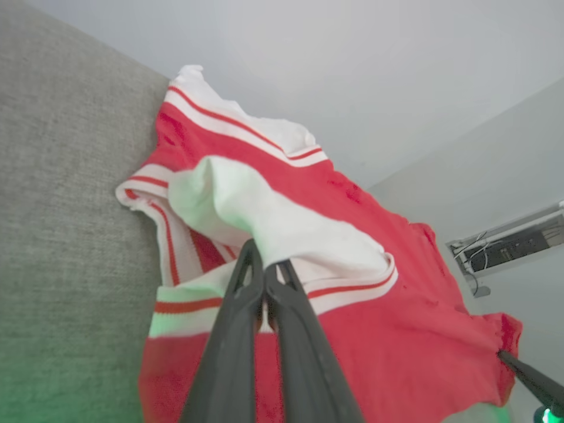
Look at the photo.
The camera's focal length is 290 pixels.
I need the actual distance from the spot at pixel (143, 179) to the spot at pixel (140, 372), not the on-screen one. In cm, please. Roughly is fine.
9
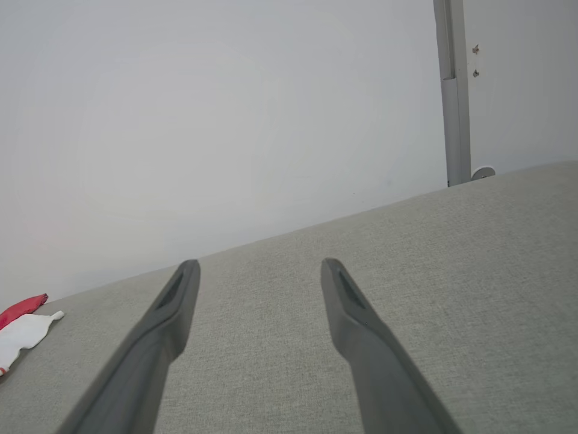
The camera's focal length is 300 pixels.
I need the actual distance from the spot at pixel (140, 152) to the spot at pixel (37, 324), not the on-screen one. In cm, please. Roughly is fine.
34
